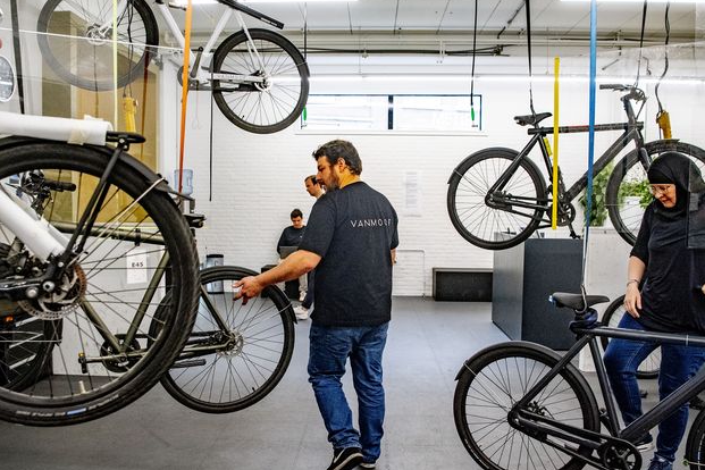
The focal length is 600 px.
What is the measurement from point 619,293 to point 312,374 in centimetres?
309

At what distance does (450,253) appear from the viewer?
943 centimetres

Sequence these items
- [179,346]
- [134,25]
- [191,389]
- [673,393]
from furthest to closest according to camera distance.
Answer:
1. [134,25]
2. [191,389]
3. [673,393]
4. [179,346]

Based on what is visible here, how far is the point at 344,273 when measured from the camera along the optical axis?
109 inches

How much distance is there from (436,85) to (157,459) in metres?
7.50

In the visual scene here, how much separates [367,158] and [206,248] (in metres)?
2.88

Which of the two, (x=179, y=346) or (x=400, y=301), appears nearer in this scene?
(x=179, y=346)

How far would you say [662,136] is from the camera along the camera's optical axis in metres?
3.70

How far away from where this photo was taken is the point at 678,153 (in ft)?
8.87

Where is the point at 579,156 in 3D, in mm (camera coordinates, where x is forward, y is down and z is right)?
(9011, -1173, 3380)

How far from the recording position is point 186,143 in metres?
8.86

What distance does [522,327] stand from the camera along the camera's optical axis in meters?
5.70

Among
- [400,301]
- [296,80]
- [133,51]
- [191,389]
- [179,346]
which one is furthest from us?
[400,301]

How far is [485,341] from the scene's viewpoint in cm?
603

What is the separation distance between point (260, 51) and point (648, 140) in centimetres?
266

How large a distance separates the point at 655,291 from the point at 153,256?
342 cm

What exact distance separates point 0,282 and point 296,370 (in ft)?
11.7

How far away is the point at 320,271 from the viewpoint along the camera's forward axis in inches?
109

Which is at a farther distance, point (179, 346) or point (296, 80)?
point (296, 80)

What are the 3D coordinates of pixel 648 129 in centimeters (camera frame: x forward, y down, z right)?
(381, -66, 186)

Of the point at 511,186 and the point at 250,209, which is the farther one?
the point at 250,209

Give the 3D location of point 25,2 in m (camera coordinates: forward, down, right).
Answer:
(4.99, -1.94, -2.73)

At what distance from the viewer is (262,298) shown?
2.96 m
